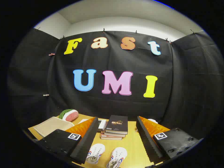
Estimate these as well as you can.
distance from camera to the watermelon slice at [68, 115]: 0.625m
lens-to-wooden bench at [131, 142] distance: 0.387m
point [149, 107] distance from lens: 0.869m
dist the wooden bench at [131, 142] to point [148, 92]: 0.692m
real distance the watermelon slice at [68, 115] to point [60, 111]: 0.600m
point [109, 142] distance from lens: 0.406m
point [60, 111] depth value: 1.002m
